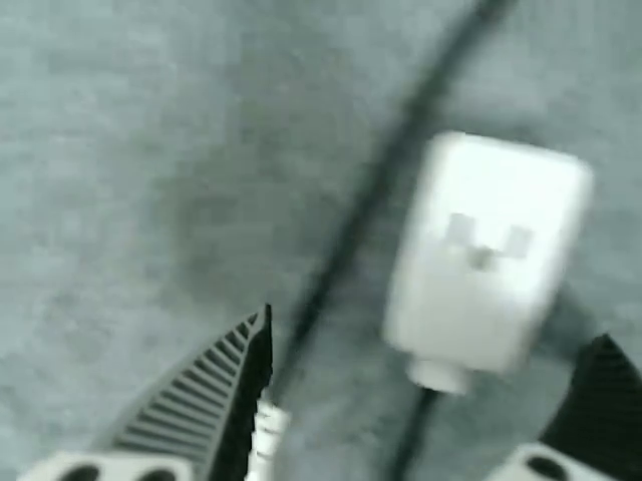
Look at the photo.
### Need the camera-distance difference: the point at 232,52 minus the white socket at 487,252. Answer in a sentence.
It's 26 mm deeper.

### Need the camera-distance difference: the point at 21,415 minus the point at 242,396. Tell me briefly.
Looks like 62 mm.

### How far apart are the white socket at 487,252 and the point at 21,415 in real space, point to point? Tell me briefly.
Somewhere around 159 mm.

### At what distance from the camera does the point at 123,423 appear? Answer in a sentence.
I'd estimate 82 mm.

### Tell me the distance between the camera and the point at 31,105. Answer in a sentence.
It's 142 mm away.

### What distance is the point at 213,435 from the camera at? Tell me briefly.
79 mm, roughly.

